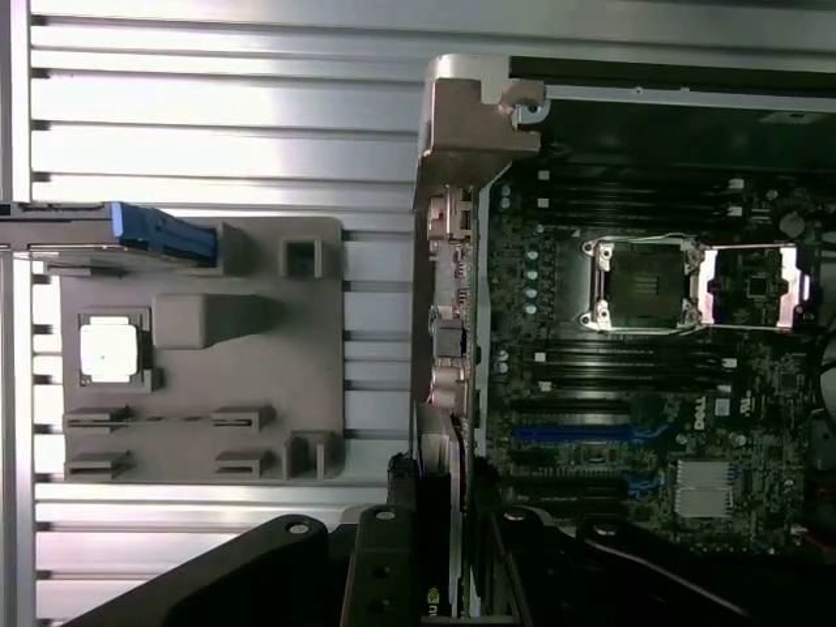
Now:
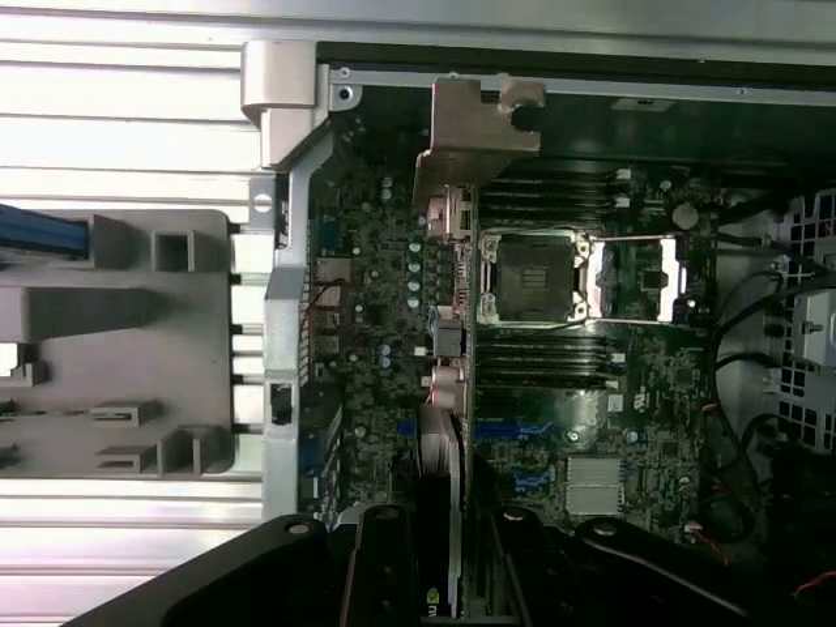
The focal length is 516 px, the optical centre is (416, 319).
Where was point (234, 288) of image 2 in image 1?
[346, 294]
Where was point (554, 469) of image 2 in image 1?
[663, 472]
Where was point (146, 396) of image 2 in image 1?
[260, 402]
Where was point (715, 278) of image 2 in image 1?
[819, 285]
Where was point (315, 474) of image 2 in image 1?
hidden
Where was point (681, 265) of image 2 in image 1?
[803, 273]
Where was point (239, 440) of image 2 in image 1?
[350, 446]
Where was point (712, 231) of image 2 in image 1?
[816, 239]
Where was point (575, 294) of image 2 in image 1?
[685, 301]
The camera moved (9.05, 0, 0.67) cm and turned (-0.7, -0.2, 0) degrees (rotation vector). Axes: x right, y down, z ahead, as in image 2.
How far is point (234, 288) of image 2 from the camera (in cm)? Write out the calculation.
Match in image 1: (346, 294)
Lens distortion: small
With the camera's turn undone = (346, 294) rotated by (0.7, 0.2, 0) degrees = (348, 288)
Disparity in x = 348 - 234 = 114 px
Pixels from centre = 348 - 416 = -68 px
Depth = (focal length × move right - pixels from centre × move ahead) / disparity = (516 × 9.05 - (-68) × 0.67) / 114 = (4669.8 - (-45.56)) / 114 = 4715.36 / 114 = 41.4 cm
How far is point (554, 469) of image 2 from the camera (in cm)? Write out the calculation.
Match in image 1: (663, 472)
Lens distortion: small
With the camera's turn undone = (663, 472) rotated by (0.7, 0.2, 0) degrees = (664, 465)
Disparity in x = 664 - 554 = 110 px
Pixels from centre = 664 - 416 = 248 px
Depth = (focal length × move right - pixels from centre × move ahead) / disparity = (516 × 9.05 - 248 × 0.67) / 110 = (4669.8 - 166.16) / 110 = 4503.64 / 110 = 40.9 cm
